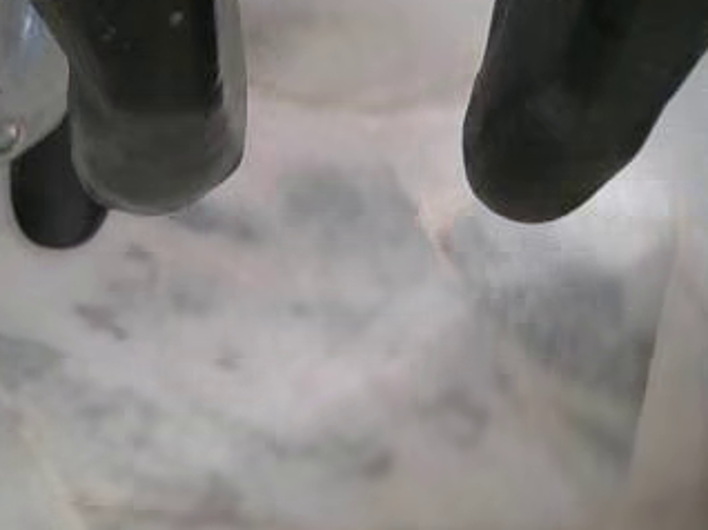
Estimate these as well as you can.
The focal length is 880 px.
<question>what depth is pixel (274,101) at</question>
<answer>61.1 cm</answer>
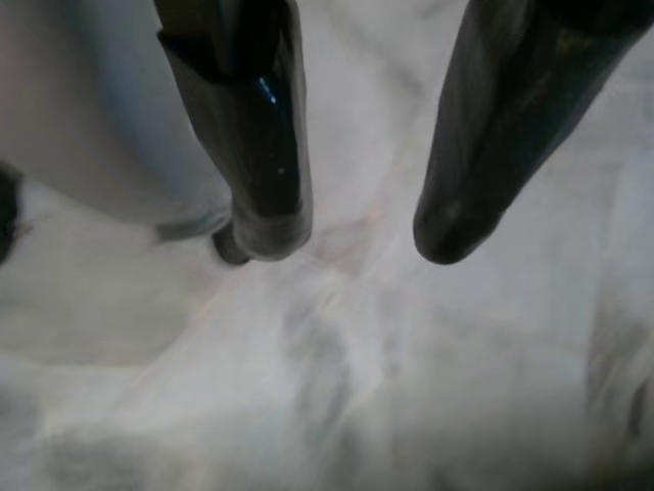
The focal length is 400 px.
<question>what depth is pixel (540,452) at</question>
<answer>77.0 cm</answer>
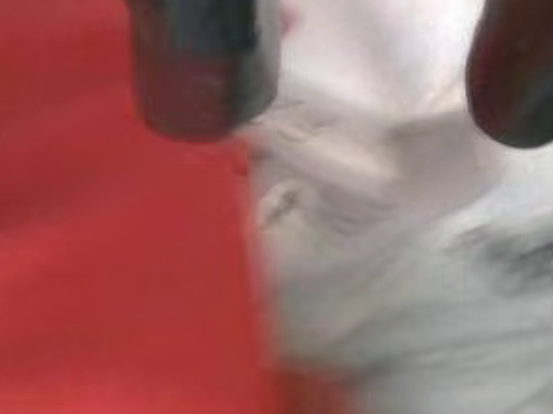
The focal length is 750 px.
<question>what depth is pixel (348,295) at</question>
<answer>96.5 cm</answer>
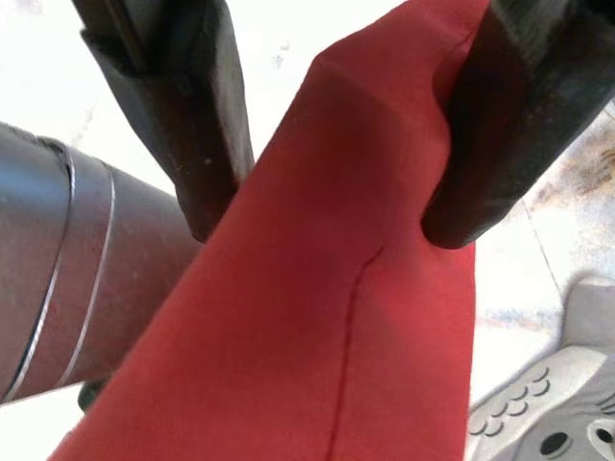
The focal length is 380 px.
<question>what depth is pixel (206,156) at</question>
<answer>6.1 cm</answer>
